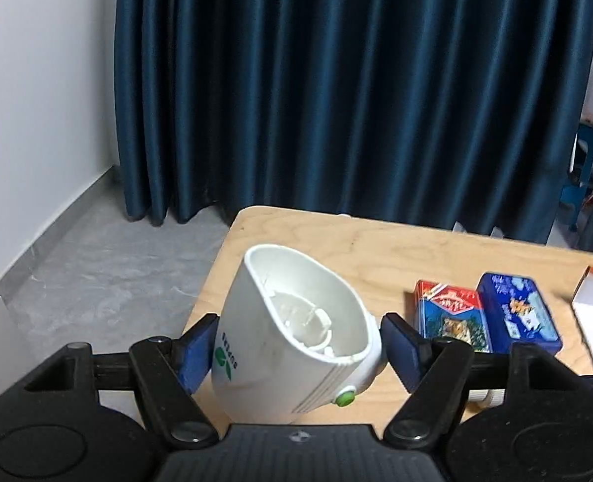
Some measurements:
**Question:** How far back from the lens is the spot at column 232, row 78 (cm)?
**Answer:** Close to 86.6 cm.

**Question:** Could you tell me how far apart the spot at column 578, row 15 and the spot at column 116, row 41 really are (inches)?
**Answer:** ~48.9 in

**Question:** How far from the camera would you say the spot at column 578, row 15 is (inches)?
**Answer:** 24.2 in.

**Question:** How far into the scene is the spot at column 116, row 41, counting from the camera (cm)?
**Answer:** About 81.1 cm.

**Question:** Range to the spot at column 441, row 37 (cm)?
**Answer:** Its depth is about 77.5 cm.

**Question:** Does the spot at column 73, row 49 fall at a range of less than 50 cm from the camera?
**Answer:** no

